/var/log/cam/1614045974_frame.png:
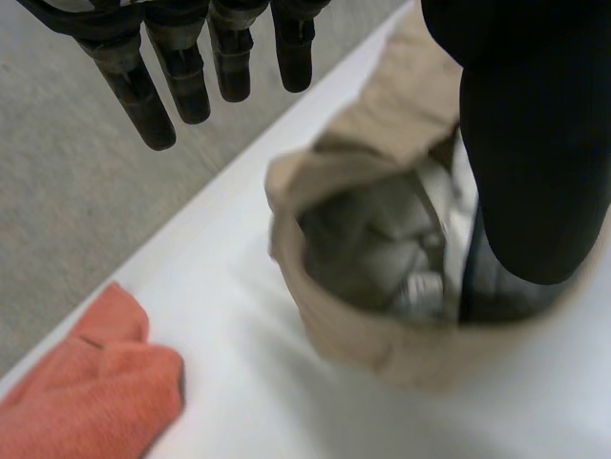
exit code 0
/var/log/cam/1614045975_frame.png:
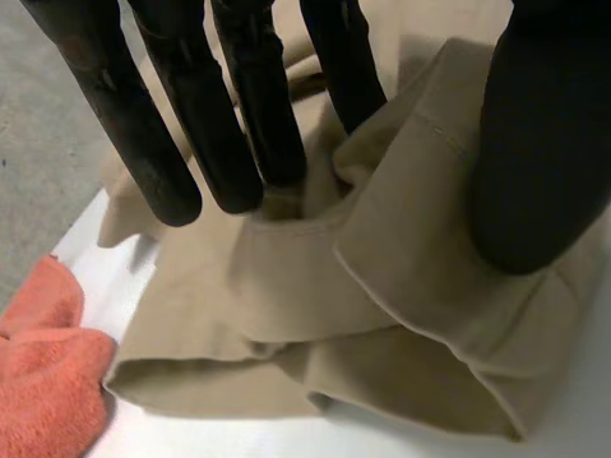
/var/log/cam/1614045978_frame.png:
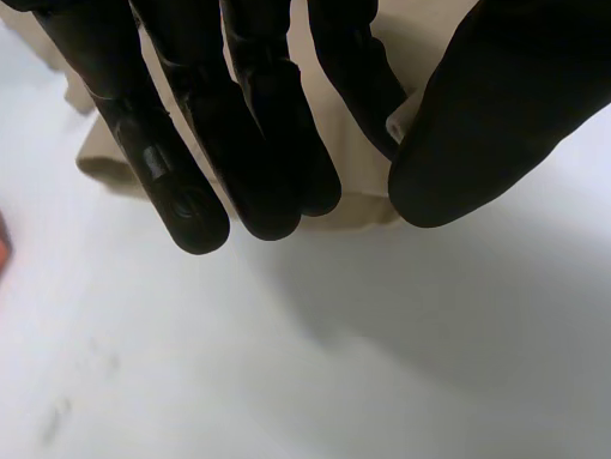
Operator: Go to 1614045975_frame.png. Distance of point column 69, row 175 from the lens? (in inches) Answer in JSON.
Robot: {"answer_in": 24.4}
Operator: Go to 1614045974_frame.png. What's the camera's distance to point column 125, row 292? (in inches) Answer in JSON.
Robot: {"answer_in": 20.1}
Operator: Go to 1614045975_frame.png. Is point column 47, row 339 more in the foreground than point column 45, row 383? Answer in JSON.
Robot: {"answer": false}
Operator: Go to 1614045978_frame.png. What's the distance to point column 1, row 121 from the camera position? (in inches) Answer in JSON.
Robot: {"answer_in": 16.2}
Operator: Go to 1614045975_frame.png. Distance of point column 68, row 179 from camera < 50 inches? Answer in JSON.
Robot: {"answer": true}
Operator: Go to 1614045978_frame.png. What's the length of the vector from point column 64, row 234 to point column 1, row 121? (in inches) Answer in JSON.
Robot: {"answer_in": 7.0}
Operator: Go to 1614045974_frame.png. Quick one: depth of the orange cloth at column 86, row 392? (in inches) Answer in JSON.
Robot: {"answer_in": 11.8}
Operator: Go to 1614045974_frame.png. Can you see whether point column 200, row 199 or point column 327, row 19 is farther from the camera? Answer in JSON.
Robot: {"answer": "point column 327, row 19"}
